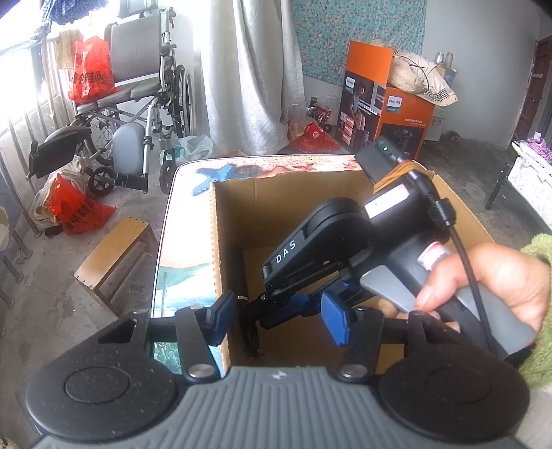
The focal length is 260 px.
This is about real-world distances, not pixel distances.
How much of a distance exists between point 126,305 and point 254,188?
731mm

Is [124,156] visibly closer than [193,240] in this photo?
No

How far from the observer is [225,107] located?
1137 millimetres

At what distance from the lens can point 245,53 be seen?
0.924 m

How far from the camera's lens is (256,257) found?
1.127ft

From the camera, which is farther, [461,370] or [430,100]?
[430,100]

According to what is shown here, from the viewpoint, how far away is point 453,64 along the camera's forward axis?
1597mm

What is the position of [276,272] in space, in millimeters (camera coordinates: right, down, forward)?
(-1, 23, 155)

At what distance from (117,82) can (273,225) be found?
1.546 meters

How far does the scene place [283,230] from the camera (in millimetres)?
346

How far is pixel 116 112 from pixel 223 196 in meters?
1.376

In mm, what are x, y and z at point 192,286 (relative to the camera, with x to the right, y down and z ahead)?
(-106, 64, 303)

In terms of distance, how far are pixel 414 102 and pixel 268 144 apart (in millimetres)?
876

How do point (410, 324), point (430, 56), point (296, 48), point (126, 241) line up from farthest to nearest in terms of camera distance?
point (430, 56) → point (296, 48) → point (126, 241) → point (410, 324)

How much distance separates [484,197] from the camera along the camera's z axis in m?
1.395

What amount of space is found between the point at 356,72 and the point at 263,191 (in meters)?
1.439

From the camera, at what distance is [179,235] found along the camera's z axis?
1.184 feet

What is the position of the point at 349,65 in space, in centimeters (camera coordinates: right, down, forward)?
(44.6, -106.3, 132.3)

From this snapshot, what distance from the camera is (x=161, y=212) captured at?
1090 mm

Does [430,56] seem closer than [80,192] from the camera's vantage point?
No

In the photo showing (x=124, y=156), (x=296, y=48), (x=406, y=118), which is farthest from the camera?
(x=406, y=118)

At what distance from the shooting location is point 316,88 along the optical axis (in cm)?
173.1

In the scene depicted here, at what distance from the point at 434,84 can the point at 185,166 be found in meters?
1.474
